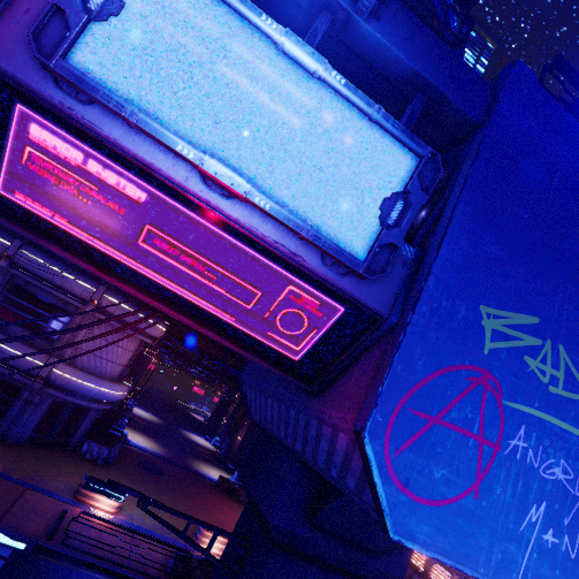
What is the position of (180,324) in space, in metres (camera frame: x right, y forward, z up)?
(-9.13, 30.71, -2.91)

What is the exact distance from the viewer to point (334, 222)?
379cm

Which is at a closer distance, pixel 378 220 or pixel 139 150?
pixel 139 150

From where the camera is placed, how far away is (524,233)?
4734 millimetres

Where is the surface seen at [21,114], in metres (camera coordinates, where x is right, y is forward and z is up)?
(-2.50, 3.45, 1.63)

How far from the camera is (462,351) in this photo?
13.6 feet

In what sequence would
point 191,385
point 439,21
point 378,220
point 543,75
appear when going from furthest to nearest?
1. point 191,385
2. point 543,75
3. point 439,21
4. point 378,220

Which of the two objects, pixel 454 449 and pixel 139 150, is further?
pixel 454 449

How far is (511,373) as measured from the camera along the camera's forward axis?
435 centimetres

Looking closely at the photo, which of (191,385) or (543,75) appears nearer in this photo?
(543,75)

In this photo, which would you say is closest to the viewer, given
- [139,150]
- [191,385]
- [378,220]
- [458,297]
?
[139,150]

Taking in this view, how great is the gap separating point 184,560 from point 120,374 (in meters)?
12.4

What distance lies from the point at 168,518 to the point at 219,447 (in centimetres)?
2364

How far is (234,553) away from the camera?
7.33 m

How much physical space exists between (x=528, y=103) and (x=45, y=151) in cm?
599

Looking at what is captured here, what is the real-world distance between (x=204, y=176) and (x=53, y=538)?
1662cm

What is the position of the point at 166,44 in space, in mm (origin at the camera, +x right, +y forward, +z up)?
(-1113, 3344, 2211)

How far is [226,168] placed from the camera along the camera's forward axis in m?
3.41

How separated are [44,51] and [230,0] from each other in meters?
1.68

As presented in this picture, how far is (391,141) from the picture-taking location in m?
3.94

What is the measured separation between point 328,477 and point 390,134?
4.34 metres

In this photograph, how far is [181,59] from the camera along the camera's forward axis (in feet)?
11.1

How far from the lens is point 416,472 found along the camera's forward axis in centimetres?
374
